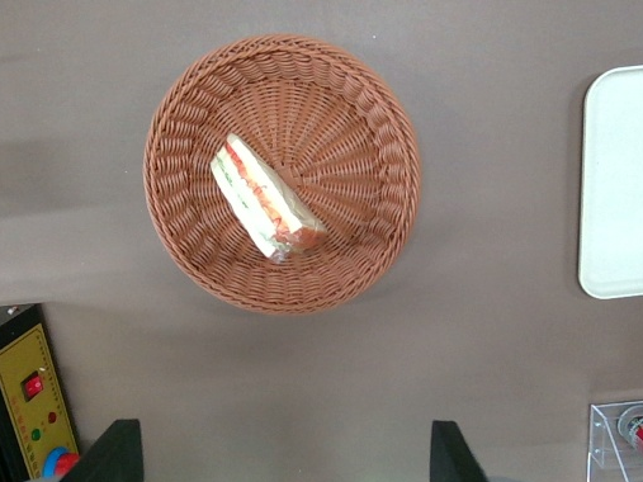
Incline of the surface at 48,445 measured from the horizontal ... 88 degrees
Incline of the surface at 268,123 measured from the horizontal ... 4 degrees
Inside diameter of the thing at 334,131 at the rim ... 27.3 centimetres
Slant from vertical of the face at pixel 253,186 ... 48 degrees
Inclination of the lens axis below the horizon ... 77 degrees
